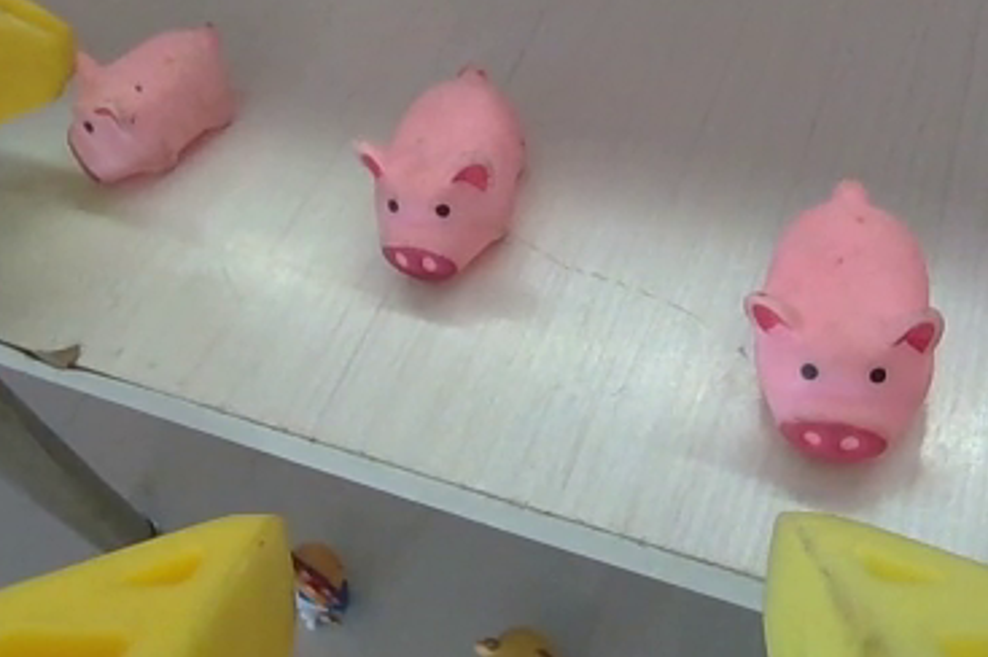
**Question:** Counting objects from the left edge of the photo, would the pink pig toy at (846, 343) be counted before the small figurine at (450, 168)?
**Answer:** No

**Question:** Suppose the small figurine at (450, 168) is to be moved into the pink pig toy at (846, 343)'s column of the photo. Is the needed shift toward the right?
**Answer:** Yes

